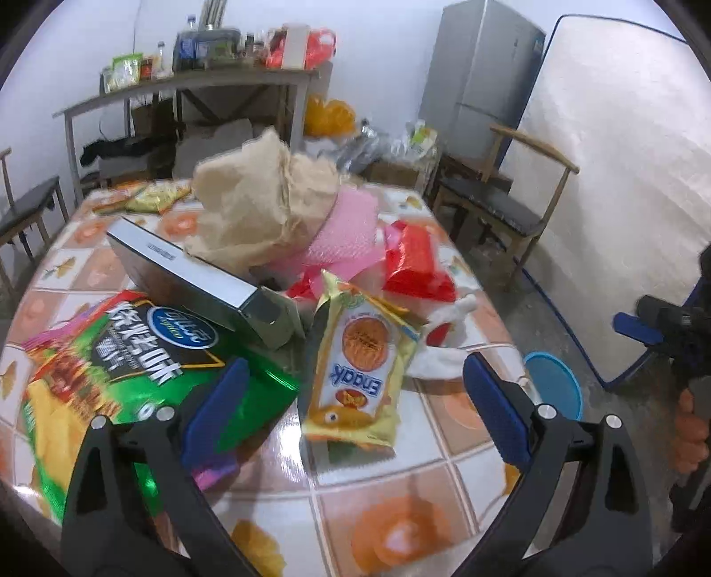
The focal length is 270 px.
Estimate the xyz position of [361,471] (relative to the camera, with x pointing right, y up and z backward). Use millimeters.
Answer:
(3, -124, -151)

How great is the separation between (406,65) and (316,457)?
8.260 ft

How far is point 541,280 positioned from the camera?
129.7 centimetres

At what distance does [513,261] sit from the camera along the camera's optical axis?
4.898 feet

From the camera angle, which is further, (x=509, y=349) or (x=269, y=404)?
(x=509, y=349)

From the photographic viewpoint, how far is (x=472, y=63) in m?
1.21

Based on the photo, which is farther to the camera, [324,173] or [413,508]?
[324,173]

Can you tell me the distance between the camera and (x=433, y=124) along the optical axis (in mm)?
1772

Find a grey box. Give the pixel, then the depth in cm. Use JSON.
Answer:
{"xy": [187, 275], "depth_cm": 15.7}

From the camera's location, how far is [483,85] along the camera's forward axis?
131.8 cm

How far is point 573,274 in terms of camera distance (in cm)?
107.8

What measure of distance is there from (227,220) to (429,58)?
2466mm

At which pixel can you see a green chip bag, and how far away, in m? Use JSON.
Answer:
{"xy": [133, 369], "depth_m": 0.112}

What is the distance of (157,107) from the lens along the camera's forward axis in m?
1.18

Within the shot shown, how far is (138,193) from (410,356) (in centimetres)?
50.6

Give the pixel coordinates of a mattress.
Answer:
[622, 169]

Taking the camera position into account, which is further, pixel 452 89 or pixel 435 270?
pixel 452 89

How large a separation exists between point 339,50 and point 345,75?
23.8cm

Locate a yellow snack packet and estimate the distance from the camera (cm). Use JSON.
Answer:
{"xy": [360, 369], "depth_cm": 15.6}

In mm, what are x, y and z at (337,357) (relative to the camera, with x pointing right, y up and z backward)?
(-11, -41, -150)

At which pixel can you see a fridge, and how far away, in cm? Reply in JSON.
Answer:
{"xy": [480, 76], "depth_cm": 127.2}

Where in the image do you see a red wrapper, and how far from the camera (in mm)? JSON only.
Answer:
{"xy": [413, 262], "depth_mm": 189}

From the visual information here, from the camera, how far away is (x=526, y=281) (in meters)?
1.36
